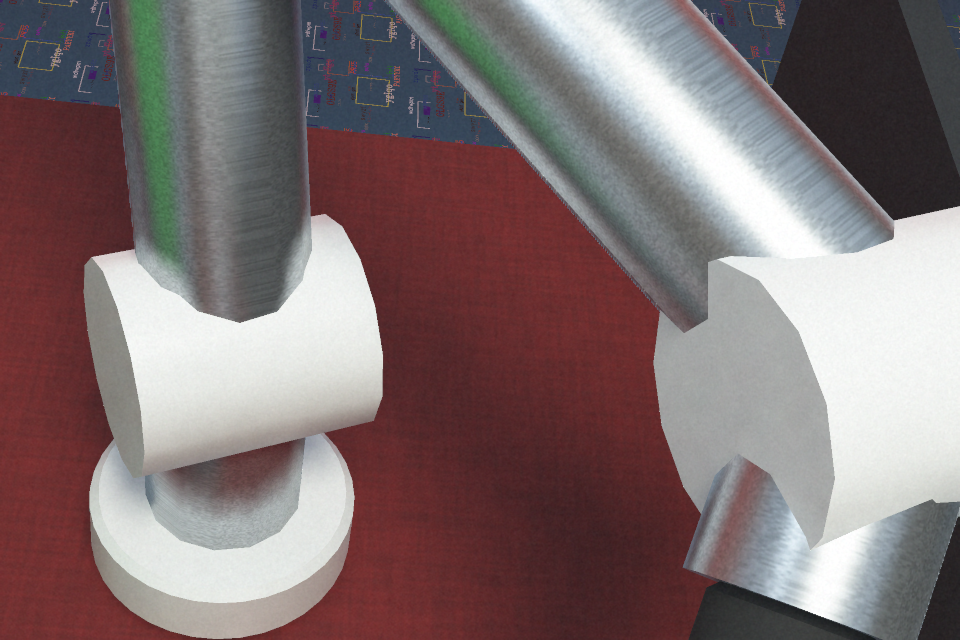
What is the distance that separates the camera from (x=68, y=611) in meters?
0.68

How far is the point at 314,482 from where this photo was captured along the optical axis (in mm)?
706

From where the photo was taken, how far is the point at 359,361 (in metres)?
0.61

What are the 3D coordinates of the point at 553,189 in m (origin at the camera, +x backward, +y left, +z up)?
(-0.472, -0.022, 0.039)

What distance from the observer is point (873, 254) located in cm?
42.9

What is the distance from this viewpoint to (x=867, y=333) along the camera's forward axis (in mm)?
409

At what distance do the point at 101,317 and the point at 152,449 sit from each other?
0.06 metres

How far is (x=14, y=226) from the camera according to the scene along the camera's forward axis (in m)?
0.84

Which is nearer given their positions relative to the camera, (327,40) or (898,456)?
(898,456)

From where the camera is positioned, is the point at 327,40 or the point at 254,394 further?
the point at 327,40

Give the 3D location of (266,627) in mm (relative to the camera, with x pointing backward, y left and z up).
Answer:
(-682, 92, -133)

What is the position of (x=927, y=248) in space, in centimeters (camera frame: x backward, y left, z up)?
(-43.4, -12.3, 2.0)

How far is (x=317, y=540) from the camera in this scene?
68.4cm

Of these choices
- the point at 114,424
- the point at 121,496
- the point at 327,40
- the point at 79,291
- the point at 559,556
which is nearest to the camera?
the point at 114,424

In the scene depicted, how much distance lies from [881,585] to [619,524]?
34.4 cm

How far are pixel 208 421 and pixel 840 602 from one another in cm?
26.7

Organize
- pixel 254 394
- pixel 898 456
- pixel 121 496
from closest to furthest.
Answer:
1. pixel 898 456
2. pixel 254 394
3. pixel 121 496

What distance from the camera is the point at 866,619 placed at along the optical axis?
41.8cm

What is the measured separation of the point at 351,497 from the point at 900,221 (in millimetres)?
328

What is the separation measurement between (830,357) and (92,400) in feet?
1.50

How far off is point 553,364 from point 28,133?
0.33 meters

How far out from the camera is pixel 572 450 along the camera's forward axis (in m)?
0.79

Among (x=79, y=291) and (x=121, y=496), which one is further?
(x=79, y=291)
